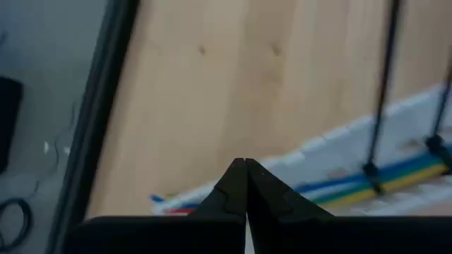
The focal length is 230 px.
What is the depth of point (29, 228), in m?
1.396
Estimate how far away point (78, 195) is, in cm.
22.3
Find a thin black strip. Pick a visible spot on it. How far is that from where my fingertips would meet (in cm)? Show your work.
Where the fingertips would meet: pixel (248, 169), depth ≈ 11.0 cm
Thin black strip: pixel (116, 28), depth ≈ 23.2 cm
Ahead = object depth - fingertip depth = 23.2 - 11.0 = 12.2 cm
Right of the fingertips ≈ -12.3 cm
Down from the fingertips ≈ -12.2 cm
Total distance = √(ahead² + right² + down²) = √(12.2² + (-12.3)² + (-12.2)²) = 21.2 cm
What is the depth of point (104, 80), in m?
0.228
